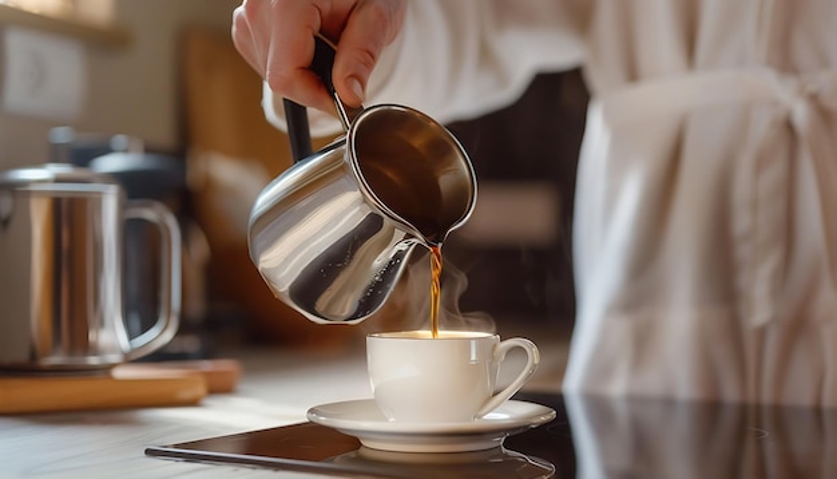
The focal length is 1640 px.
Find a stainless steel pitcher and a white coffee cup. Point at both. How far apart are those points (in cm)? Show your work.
Stainless steel pitcher: at (356, 208), depth ≈ 78.6 cm
White coffee cup: at (441, 373), depth ≈ 79.5 cm
Difference across the image ≈ 9.0 cm
Depth difference = 79.5 − 78.6 = 0.9 cm
Total distance = √(difference across the image² + depth difference²) = √(9.0² + 0.9²) = 9.0 cm
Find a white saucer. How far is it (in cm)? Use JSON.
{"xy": [428, 434], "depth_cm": 75.7}
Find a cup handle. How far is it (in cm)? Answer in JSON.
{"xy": [166, 277], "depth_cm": 116.6}
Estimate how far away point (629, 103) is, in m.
1.104
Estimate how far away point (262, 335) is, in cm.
168.4
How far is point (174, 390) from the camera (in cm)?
103.9
